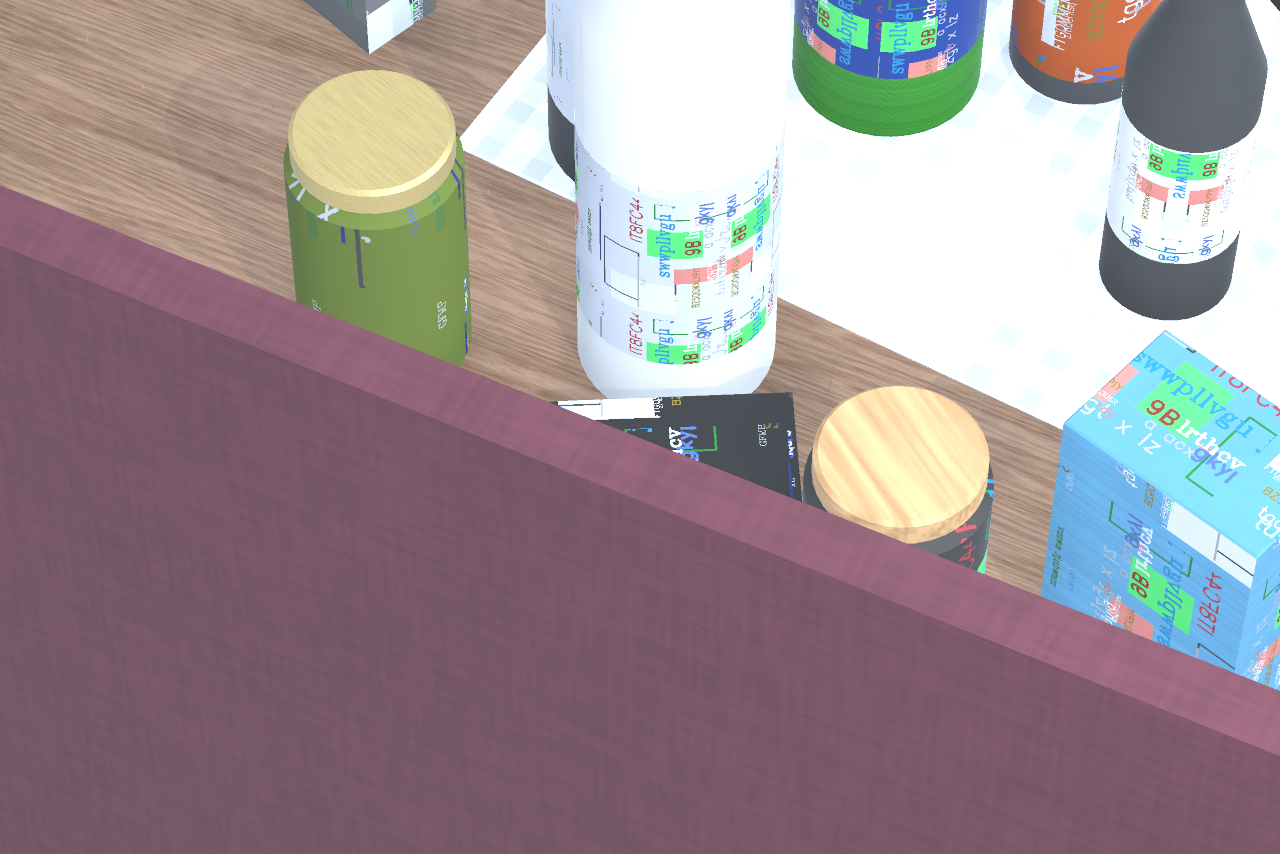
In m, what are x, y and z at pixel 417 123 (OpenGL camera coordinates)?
(-0.093, 0.127, -1.852)

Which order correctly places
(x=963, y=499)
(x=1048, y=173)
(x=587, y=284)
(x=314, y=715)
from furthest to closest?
(x=1048, y=173) > (x=587, y=284) > (x=963, y=499) > (x=314, y=715)

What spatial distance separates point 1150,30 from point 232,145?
439mm

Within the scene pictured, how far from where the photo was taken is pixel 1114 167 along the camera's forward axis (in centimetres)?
192.8

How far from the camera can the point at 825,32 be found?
2.00m

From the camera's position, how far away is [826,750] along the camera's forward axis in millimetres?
1314

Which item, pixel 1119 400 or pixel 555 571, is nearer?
pixel 555 571

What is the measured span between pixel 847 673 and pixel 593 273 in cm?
63.0

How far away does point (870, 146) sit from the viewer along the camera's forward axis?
203.3 cm

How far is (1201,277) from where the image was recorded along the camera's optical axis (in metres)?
1.95

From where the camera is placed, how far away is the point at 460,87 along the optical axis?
2054mm

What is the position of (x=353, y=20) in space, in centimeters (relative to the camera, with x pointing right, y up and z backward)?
(-13.3, 18.9, -205.7)

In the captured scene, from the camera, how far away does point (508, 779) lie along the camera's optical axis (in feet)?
4.64

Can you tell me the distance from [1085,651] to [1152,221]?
0.72 m

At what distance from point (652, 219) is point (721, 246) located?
0.116 ft

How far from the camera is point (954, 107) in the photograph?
2.04m

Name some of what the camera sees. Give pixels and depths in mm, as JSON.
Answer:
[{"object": "jar", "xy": [381, 210], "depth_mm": 1838}]

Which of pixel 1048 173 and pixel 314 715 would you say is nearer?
pixel 314 715
